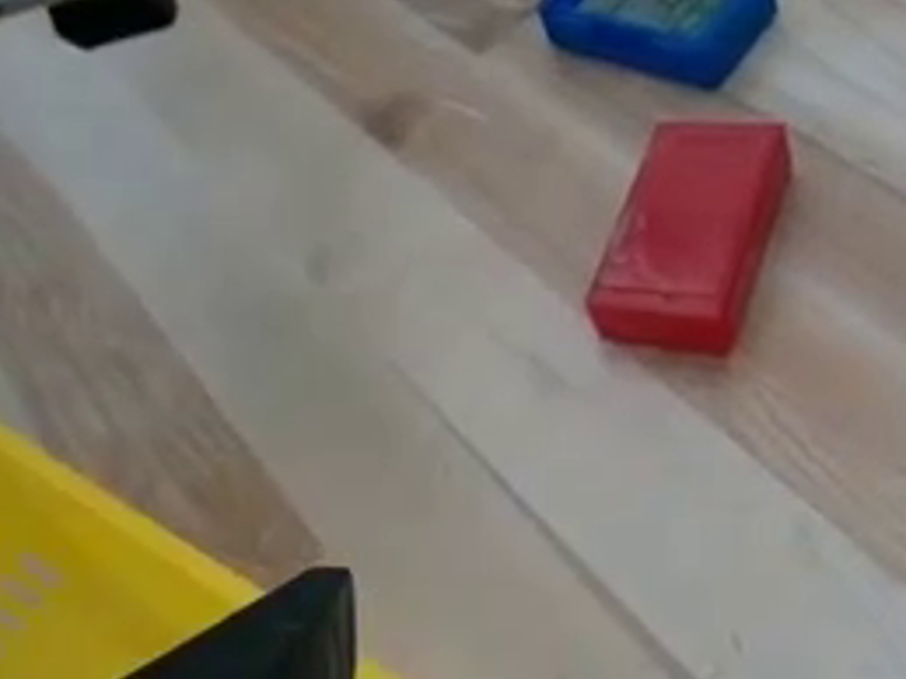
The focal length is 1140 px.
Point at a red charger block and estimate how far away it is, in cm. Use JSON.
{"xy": [680, 260], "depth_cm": 27.3}
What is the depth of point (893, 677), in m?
0.223
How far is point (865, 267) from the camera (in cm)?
27.6
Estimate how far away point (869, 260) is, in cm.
27.7
